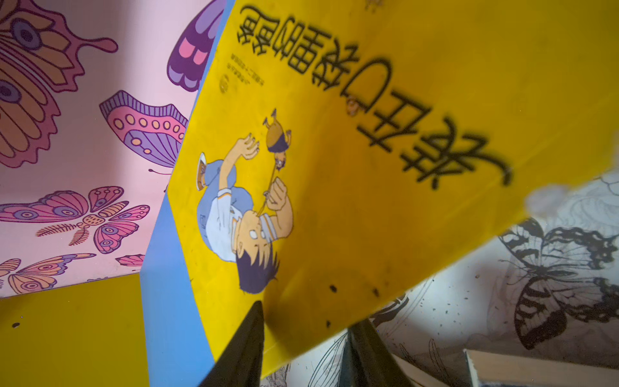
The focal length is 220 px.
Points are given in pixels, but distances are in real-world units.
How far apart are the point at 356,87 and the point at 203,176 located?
0.112 meters

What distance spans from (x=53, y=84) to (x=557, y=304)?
0.482 metres

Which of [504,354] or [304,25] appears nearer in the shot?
[304,25]

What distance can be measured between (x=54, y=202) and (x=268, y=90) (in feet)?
1.531

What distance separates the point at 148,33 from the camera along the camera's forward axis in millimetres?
237

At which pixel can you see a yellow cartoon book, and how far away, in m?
(368, 168), 0.078 m

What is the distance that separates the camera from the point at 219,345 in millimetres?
127

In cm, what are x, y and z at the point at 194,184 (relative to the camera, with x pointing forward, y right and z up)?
(15.4, -7.7, 0.2)

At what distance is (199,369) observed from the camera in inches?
7.20

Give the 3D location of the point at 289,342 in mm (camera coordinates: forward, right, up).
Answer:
(92, -6, -61)

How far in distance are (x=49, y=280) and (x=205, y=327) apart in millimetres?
664

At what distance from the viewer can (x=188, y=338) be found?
7.92 inches

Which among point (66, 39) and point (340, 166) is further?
point (66, 39)

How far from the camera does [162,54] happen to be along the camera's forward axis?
25.8 cm

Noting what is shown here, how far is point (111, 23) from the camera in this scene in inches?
8.62

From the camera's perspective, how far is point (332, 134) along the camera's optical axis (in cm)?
8.7

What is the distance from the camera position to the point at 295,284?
0.093 metres

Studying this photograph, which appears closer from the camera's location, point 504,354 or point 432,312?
point 504,354
